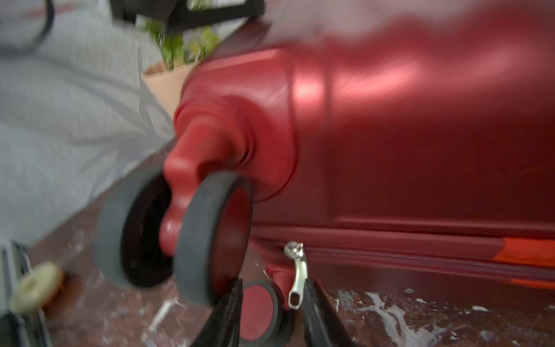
the spot at (485, 33)-to-spot at (202, 25) depth gap: 6 cm
distance from camera to the spot at (378, 331): 20 cm
the spot at (443, 232) distance from the spot at (440, 184): 4 cm
the spot at (222, 302) z-depth: 8 cm
camera depth of the spot at (443, 232): 12 cm
the spot at (487, 175) z distance from camera: 9 cm
